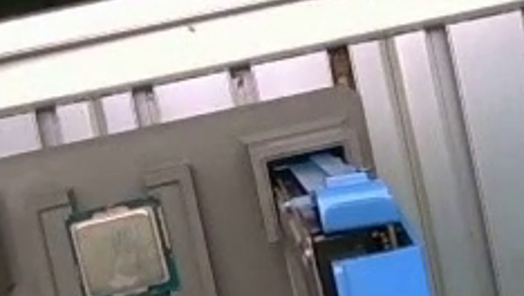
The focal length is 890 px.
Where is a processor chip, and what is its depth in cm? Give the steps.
Pixel: (119, 241)
Opposite edges: (78, 263), (165, 242)
Size in pixels = √((165 - 78)² + (263 - 242)²) = 89 px
Physical size ≈ 3.4 cm
Distance from the camera = focal length · physical size / size in pixels = 890 · 3.4 / 89 = 34.0 cm
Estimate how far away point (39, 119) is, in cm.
35.8
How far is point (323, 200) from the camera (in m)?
0.194
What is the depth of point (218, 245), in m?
0.347
